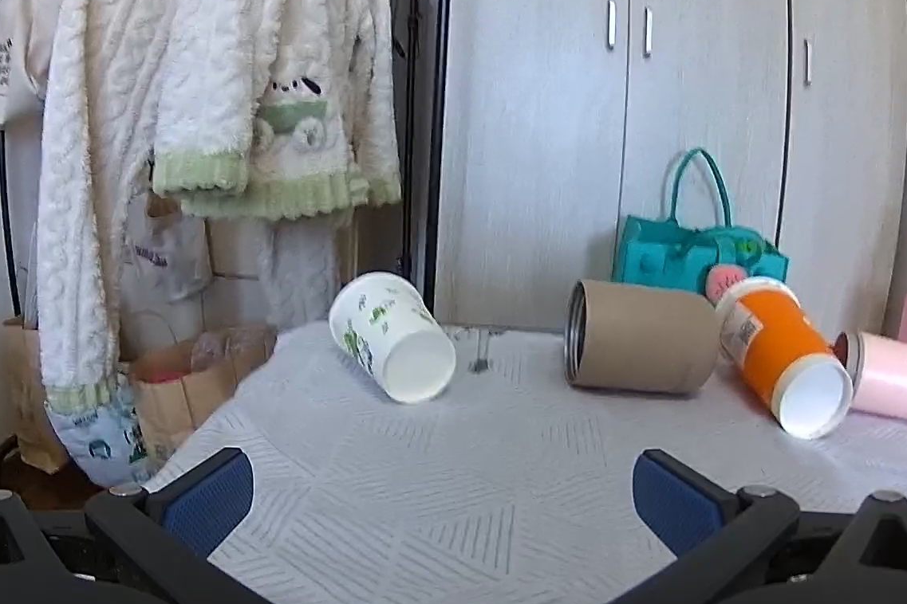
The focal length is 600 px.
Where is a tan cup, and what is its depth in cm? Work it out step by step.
Position in the image: (641, 338)
Opposite edges: (636, 392), (648, 288)
Size in pixels = sqrt((648 - 636)**2 + (392 - 288)**2) = 105 px
Physical size ~ 7.5 cm
Depth = focal length * physical size / size in pixels = 600 * 7.5 / 105 = 42.9 cm
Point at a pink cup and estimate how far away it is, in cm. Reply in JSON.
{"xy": [902, 375], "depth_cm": 35.9}
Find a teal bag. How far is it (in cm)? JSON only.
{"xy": [701, 246], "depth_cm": 89.2}
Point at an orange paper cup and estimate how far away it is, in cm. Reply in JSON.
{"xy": [785, 362], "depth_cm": 35.7}
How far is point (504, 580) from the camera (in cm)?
22.6
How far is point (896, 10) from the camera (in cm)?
90.4
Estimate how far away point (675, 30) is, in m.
0.98
